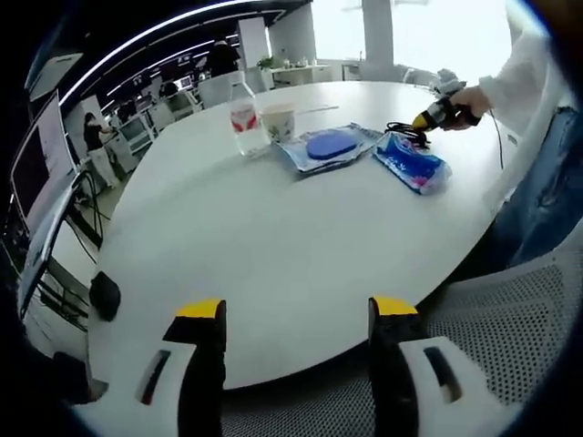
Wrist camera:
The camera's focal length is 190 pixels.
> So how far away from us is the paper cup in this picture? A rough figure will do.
About 33 cm from the camera.
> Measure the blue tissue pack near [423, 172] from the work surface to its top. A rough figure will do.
I'd say 4 cm.
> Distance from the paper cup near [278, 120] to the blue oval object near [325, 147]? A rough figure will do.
They're about 10 cm apart.
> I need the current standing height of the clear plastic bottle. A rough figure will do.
It's 16 cm tall.
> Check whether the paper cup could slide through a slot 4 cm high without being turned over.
no
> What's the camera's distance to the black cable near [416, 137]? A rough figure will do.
35 cm or so.
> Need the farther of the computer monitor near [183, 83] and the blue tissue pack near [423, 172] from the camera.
The computer monitor, I'd say.
